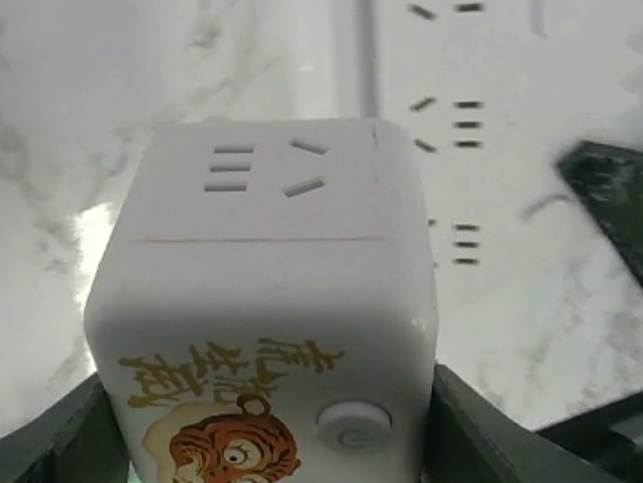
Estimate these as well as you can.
Prompt: camera to the surface at 403,226 distance pls
(in cm)
Response: 11.9 cm, roughly.

Prompt: does the surface at 28,361 exceed 50 cm in distance from the camera
Response: Nope.

Prompt: Order the surface at 37,460 and the surface at 112,50 by distance to the camera: which is closest?
Response: The nearer one is the surface at 37,460.

Prompt: how far is the surface at 37,22 from the surface at 518,133 in real life
(in cm)
Response: About 14.8 cm.

Prompt: How much is the distance from the surface at 403,226 to the surface at 37,460? (in cm)
Response: Approximately 6.6 cm.

Prompt: From the camera, how far is the surface at 37,22? (in cm)
Response: I'd say 19.3 cm.

